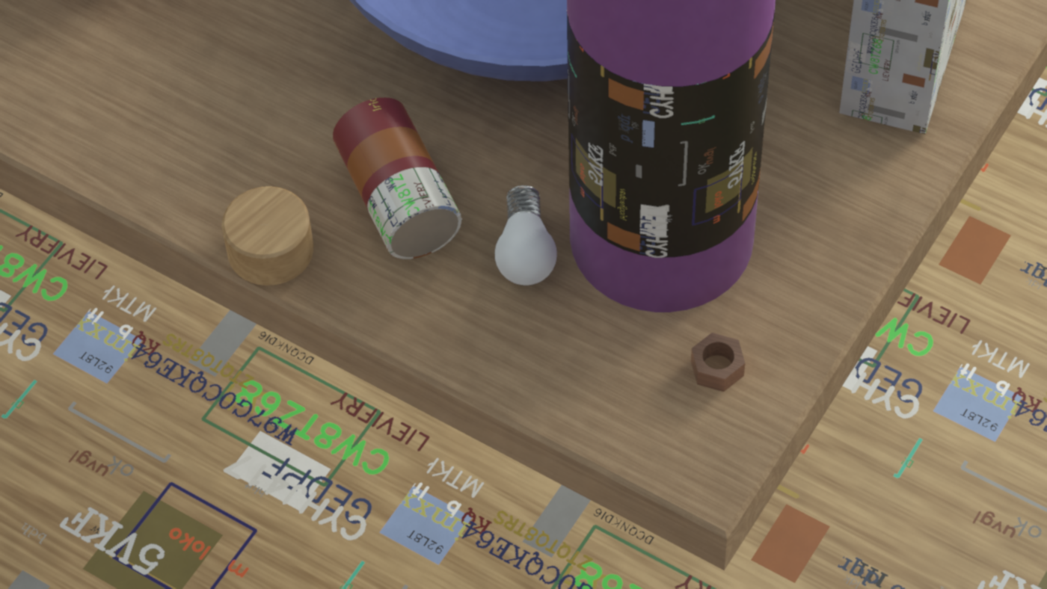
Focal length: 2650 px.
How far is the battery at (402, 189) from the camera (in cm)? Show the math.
Real span ≈ 6.9 cm
Edges: (359, 103), (433, 251)
Span in the image = √((433 − 359)² + (251 − 103)²) = 165 px
Distance = focal length × real span / span in the image = 2650 × 6.9 / 165 = 110.8 cm
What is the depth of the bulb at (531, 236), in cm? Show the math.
Real span ≈ 2.0 cm
Edges: (504, 230), (553, 241)
Span in the image = √((553 − 504)² + (241 − 230)²) = 50 px
Distance = focal length × real span / span in the image = 2650 × 2.0 / 50 = 106.0 cm
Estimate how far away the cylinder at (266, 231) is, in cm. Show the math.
Real span ≈ 4.0 cm
Edges: (258, 188), (277, 283)
Span in the image = √((277 − 258)² + (283 − 188)²) = 97 px
Distance = focal length × real span / span in the image = 2650 × 4.0 / 97 = 109.3 cm
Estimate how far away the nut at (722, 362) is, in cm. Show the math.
Real span ≈ 2.2 cm
Edges: (691, 354), (744, 369)
Span in the image = √((744 − 691)² + (369 − 354)²) = 55 px
Distance = focal length × real span / span in the image = 2650 × 2.2 / 55 = 106.0 cm
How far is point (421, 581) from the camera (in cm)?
171.7
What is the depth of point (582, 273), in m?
1.087
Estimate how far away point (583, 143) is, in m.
1.010
